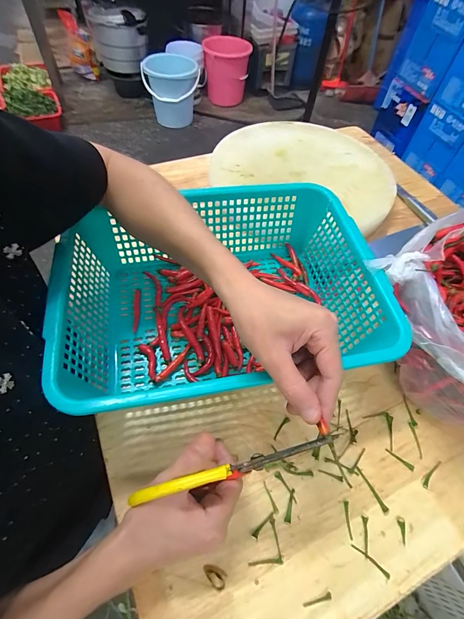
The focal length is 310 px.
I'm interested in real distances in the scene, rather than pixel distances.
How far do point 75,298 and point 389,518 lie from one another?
0.435m

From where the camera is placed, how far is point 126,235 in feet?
1.547

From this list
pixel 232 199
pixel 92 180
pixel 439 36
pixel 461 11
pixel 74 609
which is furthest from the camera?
pixel 439 36

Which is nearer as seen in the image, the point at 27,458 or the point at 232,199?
the point at 27,458

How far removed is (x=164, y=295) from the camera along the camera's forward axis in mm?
476

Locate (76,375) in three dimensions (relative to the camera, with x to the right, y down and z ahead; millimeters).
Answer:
(-165, 70, 332)

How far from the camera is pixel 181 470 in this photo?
0.261 meters

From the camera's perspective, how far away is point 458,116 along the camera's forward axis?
117.1 cm

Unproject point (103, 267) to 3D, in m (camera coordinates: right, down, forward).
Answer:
(-0.194, -0.064, 0.469)

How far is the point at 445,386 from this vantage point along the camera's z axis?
0.356m

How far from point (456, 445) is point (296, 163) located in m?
0.560

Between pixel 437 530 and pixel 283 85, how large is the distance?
9.321ft

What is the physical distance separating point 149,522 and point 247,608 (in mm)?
142

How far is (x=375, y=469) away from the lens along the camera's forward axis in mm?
371

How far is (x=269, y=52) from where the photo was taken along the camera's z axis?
2254 mm

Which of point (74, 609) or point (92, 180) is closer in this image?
point (74, 609)

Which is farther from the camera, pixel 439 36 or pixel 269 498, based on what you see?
pixel 439 36

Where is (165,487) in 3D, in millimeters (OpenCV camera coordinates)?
(-55, 147, 258)

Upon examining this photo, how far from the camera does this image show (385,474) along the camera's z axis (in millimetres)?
369

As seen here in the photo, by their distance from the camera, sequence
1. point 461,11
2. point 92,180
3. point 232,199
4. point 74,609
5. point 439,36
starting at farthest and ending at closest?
1. point 439,36
2. point 461,11
3. point 232,199
4. point 92,180
5. point 74,609

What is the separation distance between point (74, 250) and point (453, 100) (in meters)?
1.484

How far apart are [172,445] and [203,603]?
0.147m

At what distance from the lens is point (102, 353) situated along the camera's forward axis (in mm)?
402
